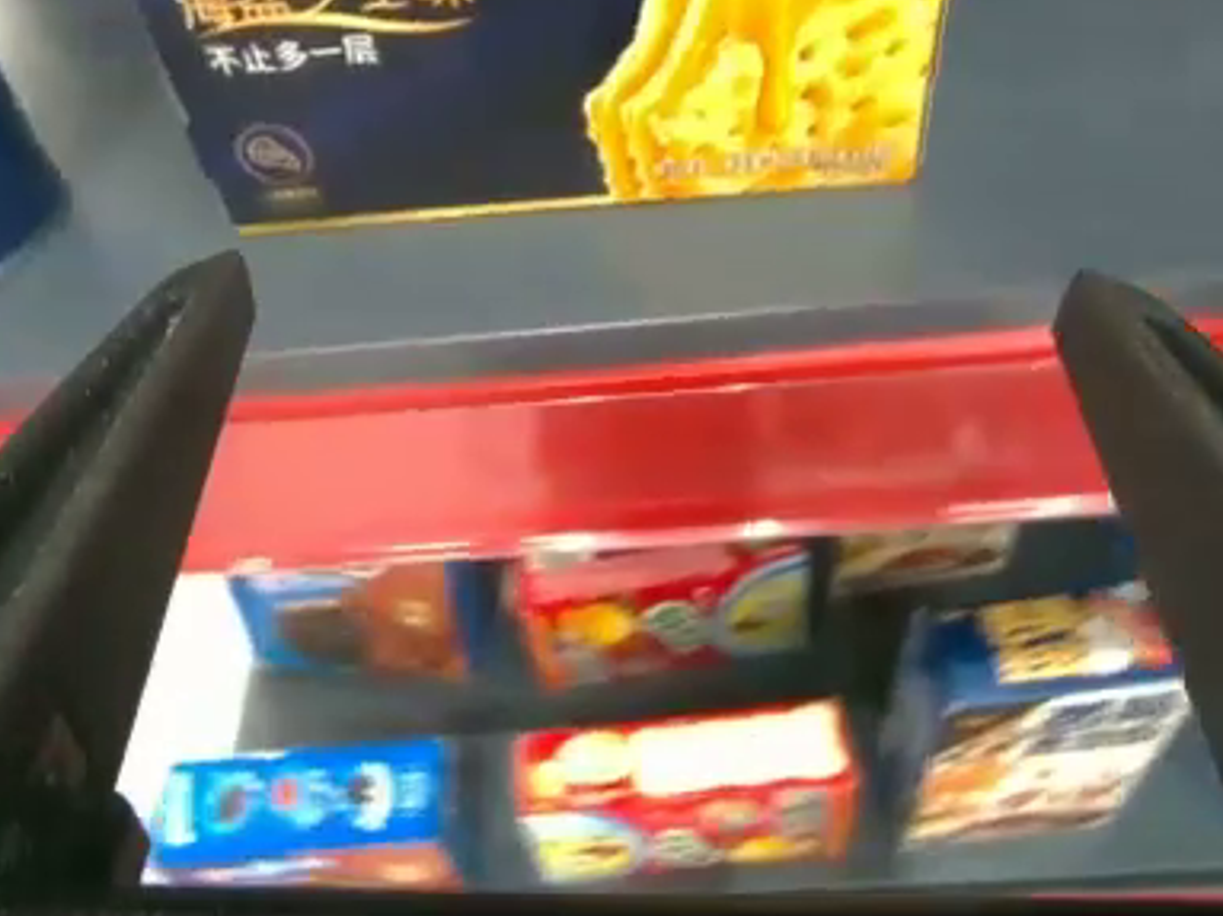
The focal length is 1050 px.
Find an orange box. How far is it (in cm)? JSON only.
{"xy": [694, 789], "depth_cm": 45.9}
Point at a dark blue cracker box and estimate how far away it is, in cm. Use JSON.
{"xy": [333, 818], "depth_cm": 45.4}
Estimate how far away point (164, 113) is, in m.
0.278
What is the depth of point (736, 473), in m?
0.214
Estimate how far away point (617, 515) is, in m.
0.219
